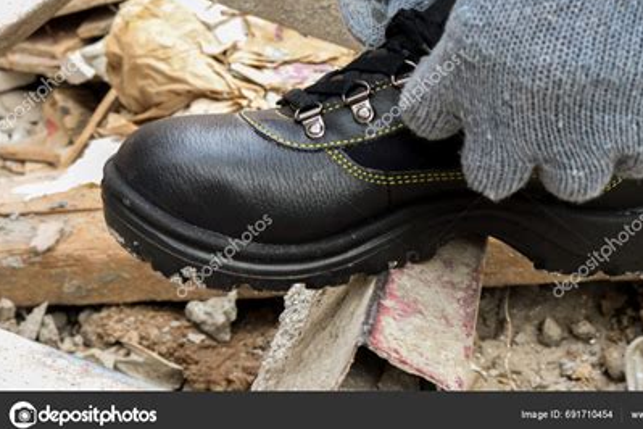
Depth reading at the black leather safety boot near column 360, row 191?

793 mm

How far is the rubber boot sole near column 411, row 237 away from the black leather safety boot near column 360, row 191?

41 mm

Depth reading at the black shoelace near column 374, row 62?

802 mm

